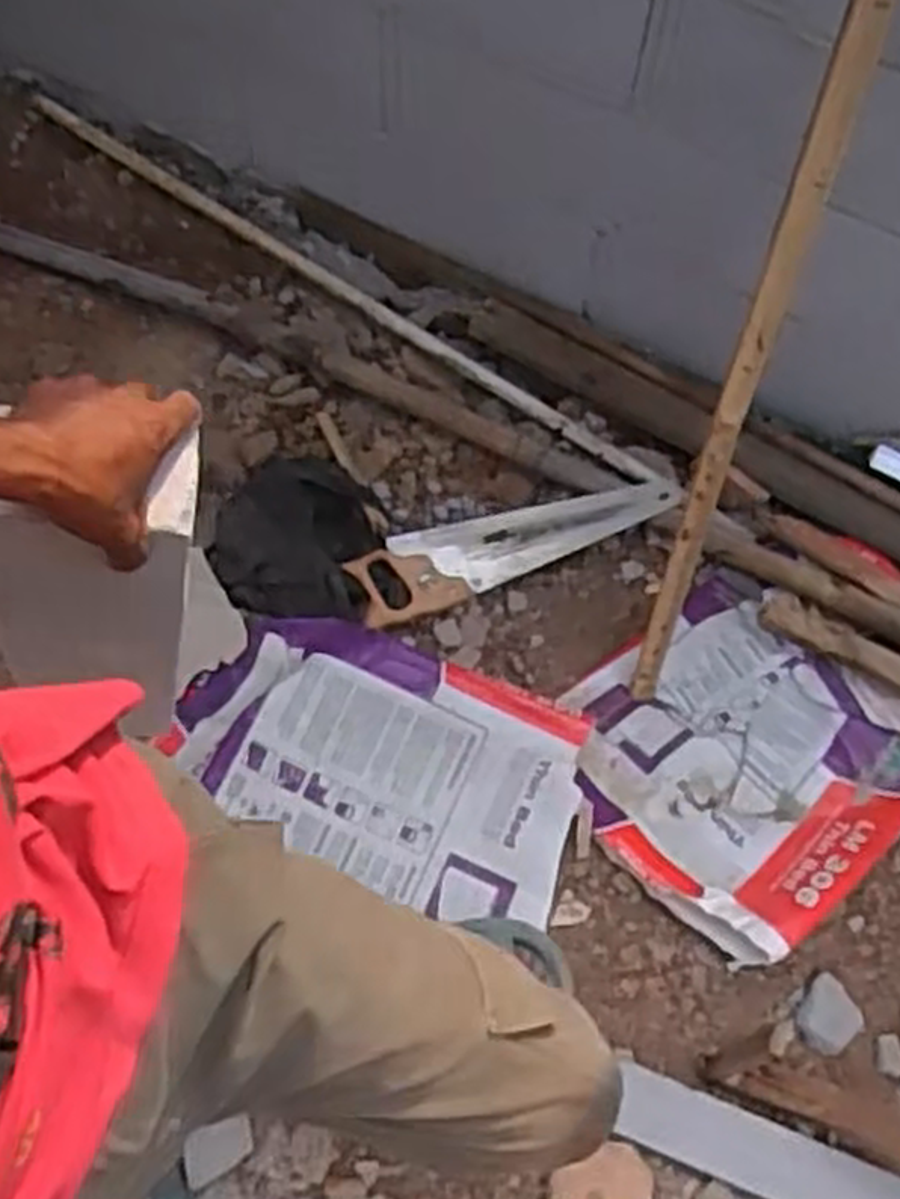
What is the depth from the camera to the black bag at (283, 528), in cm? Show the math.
Edge pixels: (208, 543), (384, 543)
True size parallel to the image plane ≈ 24.0 cm
Size in the image = 384 − 208 = 176 px
Focal length ≈ 1180 px
Distance from the camera = focal length × true size / size in the image = 1180 × 24.0 / 176 = 160.9 cm
